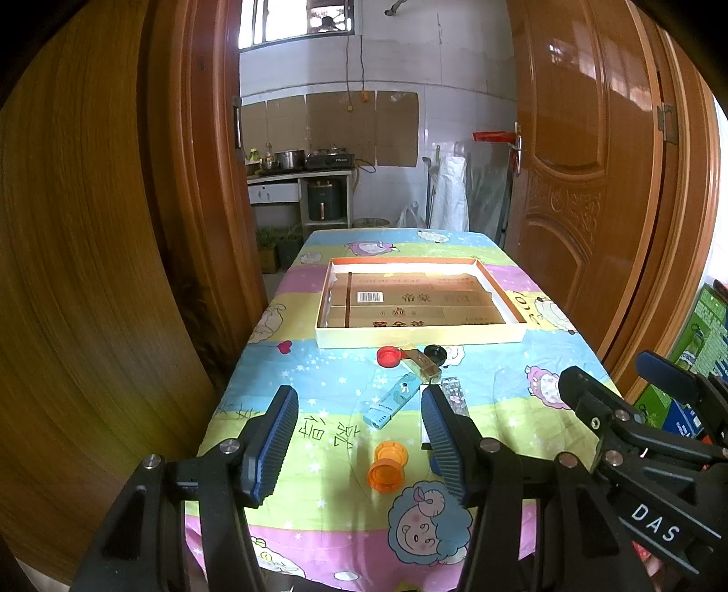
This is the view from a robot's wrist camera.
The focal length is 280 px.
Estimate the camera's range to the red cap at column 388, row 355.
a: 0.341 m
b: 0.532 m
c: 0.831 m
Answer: a
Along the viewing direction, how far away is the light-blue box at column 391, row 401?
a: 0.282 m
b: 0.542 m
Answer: a
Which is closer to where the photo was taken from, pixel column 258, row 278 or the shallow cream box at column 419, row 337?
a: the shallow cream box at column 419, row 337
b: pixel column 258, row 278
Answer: a
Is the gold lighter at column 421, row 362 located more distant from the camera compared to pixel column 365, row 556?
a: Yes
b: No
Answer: a
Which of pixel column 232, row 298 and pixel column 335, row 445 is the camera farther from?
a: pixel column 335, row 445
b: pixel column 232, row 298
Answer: b
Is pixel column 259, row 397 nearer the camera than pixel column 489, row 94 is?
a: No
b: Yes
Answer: b
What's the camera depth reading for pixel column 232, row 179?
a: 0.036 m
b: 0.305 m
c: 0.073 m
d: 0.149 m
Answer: b
